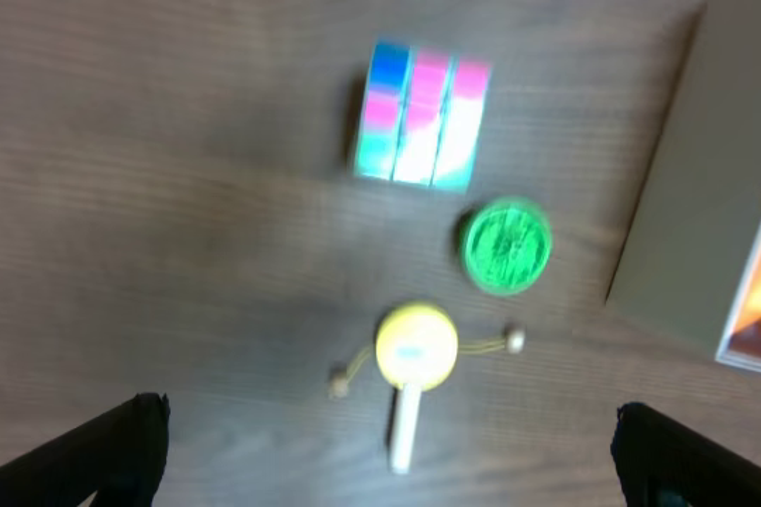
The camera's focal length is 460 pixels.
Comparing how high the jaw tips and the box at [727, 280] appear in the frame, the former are lower.
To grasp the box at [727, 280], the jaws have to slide right.
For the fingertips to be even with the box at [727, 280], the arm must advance 11.6 cm.
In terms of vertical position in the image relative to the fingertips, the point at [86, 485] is further down.
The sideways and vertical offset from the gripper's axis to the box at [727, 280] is 15.8 cm right and 3.3 cm down.
